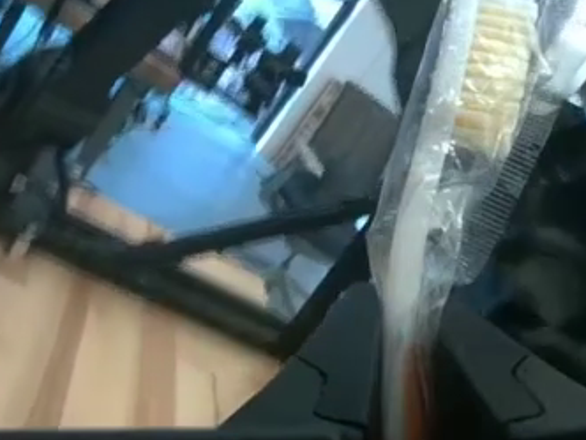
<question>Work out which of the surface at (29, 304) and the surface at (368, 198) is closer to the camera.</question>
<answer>The surface at (29, 304).</answer>
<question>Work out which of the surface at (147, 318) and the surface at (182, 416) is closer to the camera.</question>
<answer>The surface at (182, 416).</answer>
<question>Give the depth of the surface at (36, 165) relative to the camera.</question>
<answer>55.6 centimeters.</answer>
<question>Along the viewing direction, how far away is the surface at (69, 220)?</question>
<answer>59.2 centimeters.</answer>
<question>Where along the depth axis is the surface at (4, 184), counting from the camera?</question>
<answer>54.6 centimeters.</answer>
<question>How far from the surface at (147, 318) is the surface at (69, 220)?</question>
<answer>12.6 centimeters.</answer>
